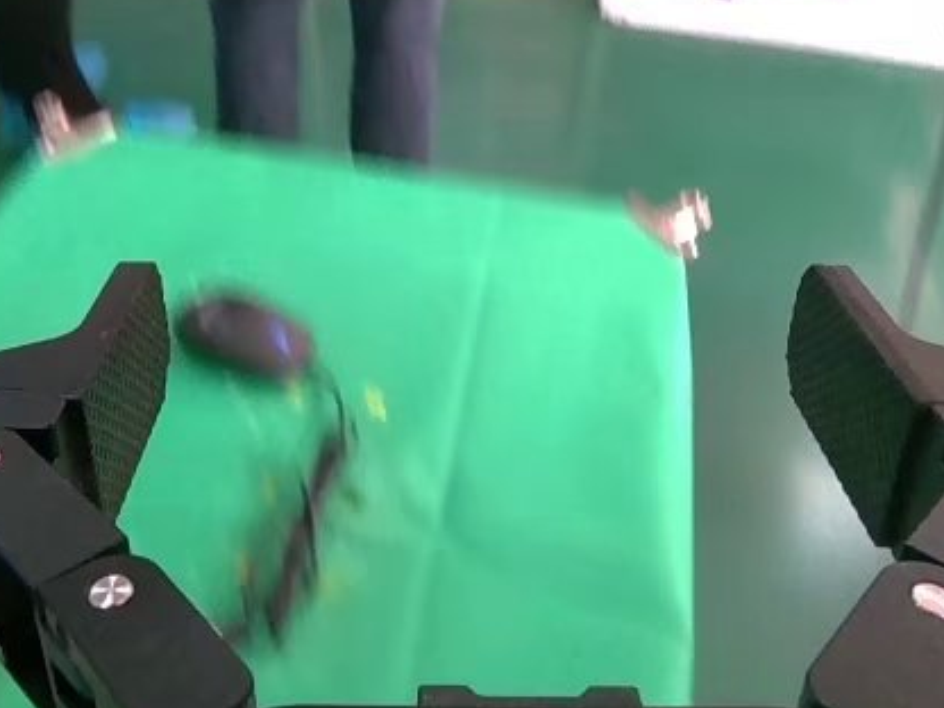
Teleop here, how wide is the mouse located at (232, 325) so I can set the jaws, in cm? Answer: It measures about 5.2 cm.
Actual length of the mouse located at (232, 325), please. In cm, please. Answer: It's about 9.5 cm long.
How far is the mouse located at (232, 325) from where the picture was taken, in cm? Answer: It's roughly 68.2 cm from the lens.
